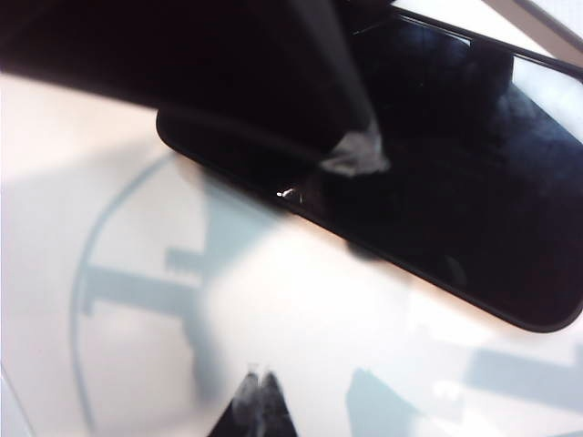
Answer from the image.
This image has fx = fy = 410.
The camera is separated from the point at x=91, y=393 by 17.4 centimeters.
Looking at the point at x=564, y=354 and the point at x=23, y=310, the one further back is the point at x=23, y=310.
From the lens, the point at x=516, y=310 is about 12.8 centimeters away.
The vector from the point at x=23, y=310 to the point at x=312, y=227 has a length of 14.1 centimeters.
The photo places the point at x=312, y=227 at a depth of 15.6 centimeters.
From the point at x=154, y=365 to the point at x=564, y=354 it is 14.6 centimeters.
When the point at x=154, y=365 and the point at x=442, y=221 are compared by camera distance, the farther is the point at x=154, y=365.
